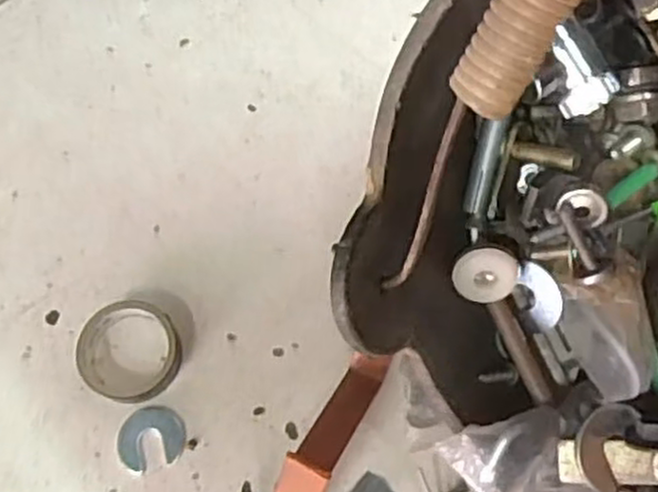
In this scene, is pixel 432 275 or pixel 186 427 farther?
pixel 186 427

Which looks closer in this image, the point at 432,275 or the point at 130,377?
the point at 432,275

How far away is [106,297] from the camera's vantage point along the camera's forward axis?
437 millimetres

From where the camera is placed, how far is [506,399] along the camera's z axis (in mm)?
314

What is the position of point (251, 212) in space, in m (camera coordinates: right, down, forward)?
(-0.046, -0.020, 0.450)

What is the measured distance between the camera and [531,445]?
0.292m

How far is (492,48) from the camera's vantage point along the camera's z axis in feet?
0.661

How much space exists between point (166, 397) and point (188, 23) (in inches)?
9.66

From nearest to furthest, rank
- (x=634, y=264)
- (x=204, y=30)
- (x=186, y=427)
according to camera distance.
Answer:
(x=634, y=264)
(x=186, y=427)
(x=204, y=30)

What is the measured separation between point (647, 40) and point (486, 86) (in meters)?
0.147

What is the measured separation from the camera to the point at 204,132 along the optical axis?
472mm

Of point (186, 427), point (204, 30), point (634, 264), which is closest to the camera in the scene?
point (634, 264)

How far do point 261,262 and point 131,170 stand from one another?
100mm

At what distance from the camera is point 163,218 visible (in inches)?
17.72

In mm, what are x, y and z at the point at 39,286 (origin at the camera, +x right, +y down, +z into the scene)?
(-167, 23, 440)

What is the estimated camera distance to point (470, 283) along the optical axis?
30.9 cm

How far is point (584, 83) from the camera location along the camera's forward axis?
0.299m

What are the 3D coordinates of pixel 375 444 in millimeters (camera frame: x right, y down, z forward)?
(25, 106, 411)

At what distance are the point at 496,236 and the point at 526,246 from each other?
13 millimetres

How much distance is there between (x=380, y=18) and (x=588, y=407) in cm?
30.5

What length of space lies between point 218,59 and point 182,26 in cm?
3.6

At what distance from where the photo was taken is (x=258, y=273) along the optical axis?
0.441 m

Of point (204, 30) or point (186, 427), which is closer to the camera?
point (186, 427)
